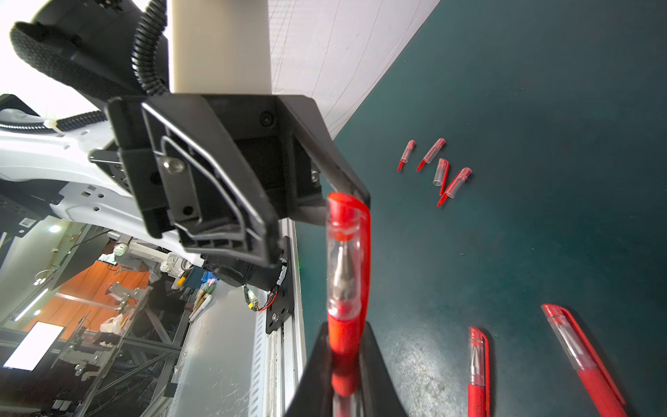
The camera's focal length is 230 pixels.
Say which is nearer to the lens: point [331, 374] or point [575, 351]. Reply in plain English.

Of the two, point [331, 374] and point [575, 351], the one nearest the camera is point [331, 374].

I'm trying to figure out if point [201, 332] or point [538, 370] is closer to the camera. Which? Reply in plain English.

Out of point [201, 332] and point [538, 370], closest to the camera is point [538, 370].

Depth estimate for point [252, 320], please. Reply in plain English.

From the lens, point [252, 320] is about 47.2 centimetres away.

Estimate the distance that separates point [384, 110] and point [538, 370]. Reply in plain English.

A straight line from point [384, 110] to point [538, 370] would be 46.3 centimetres long.

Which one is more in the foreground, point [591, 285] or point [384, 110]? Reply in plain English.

Comparing point [591, 285] with point [384, 110], the nearer to the camera is point [591, 285].

